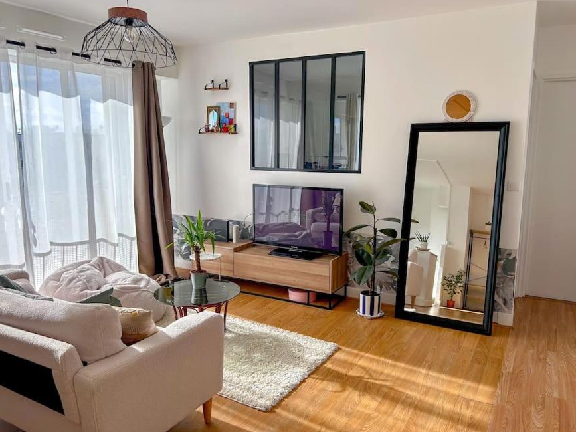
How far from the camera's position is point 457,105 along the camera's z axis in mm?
3802

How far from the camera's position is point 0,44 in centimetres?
355

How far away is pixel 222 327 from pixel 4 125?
261cm

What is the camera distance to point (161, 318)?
3884 millimetres

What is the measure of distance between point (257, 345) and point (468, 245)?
1.91 m

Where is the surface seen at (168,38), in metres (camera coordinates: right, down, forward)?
(-1.25, -1.84, 4.78)

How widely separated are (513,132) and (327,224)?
1735 mm

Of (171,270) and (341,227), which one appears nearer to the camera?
(341,227)

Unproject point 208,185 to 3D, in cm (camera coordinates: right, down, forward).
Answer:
(-90, -35, 522)

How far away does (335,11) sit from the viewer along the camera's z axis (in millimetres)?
3737

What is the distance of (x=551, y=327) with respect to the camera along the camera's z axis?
3.86 m

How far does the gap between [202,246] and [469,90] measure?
8.21 feet

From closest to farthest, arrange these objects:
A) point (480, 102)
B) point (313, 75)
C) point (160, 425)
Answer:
point (160, 425) → point (480, 102) → point (313, 75)

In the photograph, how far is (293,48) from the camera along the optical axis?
177 inches

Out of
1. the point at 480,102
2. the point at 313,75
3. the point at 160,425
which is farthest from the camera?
the point at 313,75

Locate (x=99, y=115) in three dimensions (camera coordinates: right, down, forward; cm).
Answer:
(-182, -97, 442)

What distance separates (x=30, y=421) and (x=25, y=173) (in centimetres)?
238

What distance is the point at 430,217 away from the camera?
3.90m

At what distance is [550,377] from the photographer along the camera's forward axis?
301 cm

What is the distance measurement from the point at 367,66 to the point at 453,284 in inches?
81.3

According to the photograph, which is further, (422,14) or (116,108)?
(116,108)

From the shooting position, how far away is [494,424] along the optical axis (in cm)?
249

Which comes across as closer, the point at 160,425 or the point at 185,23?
the point at 160,425
